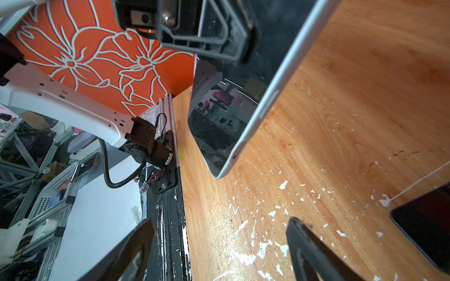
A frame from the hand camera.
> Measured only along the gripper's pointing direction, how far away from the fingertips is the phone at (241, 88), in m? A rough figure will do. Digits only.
0.03
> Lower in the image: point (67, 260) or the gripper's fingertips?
point (67, 260)
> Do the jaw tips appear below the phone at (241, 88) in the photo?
yes
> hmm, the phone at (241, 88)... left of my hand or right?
right
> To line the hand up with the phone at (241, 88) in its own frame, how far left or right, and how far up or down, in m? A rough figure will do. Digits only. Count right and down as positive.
[0.01, -0.07]
